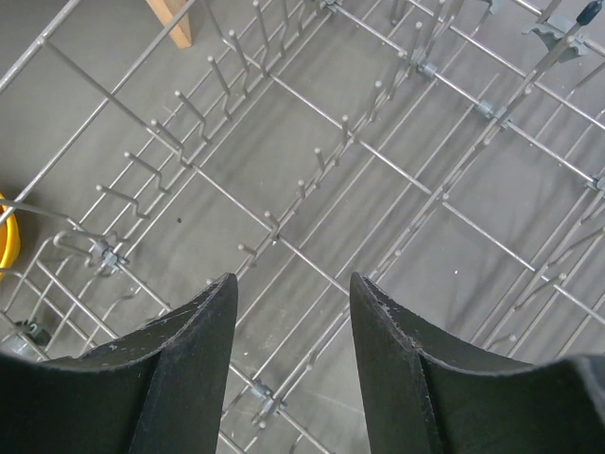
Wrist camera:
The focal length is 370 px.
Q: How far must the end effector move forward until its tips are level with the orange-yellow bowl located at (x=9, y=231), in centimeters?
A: 14.0 centimeters forward.
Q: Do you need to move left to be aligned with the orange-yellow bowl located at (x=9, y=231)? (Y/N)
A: Y
